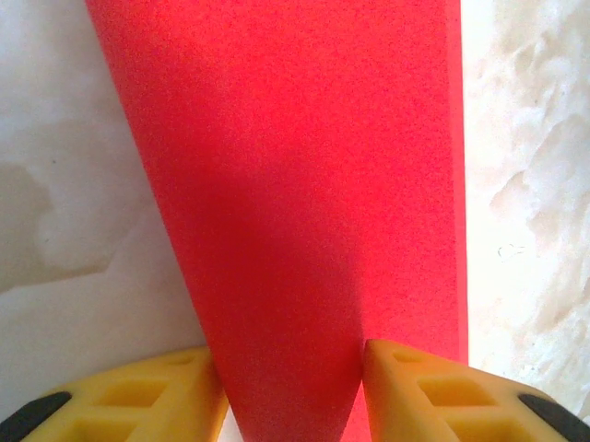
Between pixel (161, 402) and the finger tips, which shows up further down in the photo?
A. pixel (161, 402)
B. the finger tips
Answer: A
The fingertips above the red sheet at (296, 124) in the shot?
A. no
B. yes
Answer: A
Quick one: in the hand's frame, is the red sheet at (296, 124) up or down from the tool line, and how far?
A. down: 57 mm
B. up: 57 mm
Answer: B
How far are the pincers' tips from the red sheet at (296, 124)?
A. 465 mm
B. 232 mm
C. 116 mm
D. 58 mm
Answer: D
